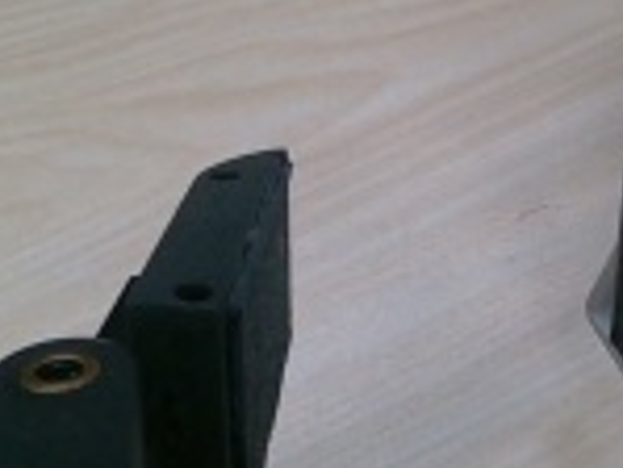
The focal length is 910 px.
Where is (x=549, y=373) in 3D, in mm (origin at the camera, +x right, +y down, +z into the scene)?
(52, 31, 194)

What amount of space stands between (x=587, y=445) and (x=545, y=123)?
0.093 m

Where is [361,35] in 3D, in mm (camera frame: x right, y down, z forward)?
(15, -57, 262)

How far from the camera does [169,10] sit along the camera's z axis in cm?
26.7

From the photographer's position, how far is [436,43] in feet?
0.851

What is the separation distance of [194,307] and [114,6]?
0.676 feet

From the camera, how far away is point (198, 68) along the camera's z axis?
252 millimetres

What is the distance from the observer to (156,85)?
24.8 cm

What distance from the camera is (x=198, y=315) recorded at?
80 millimetres

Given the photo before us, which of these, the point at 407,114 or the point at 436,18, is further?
the point at 436,18

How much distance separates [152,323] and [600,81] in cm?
20.1

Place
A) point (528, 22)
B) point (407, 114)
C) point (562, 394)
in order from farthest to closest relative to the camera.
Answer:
point (528, 22), point (407, 114), point (562, 394)

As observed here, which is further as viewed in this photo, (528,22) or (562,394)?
(528,22)

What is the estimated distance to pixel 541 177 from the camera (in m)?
0.228

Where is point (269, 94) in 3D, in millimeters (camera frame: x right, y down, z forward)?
(-11, -38, 246)

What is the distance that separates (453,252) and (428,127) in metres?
0.041

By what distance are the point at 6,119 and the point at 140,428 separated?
187mm

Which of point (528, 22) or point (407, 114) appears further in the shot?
point (528, 22)

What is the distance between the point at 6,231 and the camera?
0.218 metres

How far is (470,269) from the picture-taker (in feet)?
0.692

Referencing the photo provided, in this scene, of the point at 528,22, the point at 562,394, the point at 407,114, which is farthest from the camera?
the point at 528,22

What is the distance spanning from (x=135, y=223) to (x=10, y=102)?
5.4 centimetres

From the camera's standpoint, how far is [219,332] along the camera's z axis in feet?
0.264
